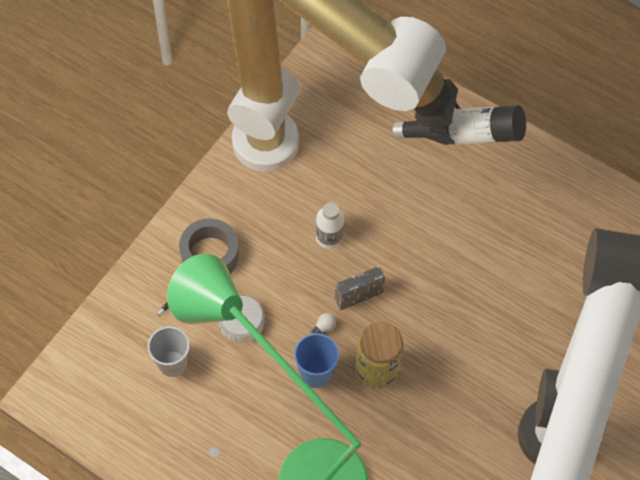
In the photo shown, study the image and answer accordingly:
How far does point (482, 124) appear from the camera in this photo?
6.909ft

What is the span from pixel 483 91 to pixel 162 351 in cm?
146.7

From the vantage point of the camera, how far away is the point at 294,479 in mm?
2198

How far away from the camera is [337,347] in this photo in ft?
7.305

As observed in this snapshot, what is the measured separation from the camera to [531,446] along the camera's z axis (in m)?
2.215

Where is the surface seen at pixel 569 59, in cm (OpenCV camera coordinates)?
(68.5, -49.6, 347.5)

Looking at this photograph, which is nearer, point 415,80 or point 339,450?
point 415,80

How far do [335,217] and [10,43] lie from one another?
151.1 cm

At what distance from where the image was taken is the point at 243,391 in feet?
7.508

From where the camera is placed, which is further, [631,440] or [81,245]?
[81,245]

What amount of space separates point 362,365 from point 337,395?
0.096 meters

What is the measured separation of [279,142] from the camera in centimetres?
247.3

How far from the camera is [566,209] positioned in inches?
97.34

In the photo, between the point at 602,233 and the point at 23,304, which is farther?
the point at 23,304

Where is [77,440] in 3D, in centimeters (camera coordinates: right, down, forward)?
(-42.9, 35.5, 224.1)

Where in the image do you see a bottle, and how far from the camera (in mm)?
(329, 226), 2350 mm

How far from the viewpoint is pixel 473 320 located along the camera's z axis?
2.361m

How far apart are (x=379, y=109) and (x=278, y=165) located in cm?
25.0
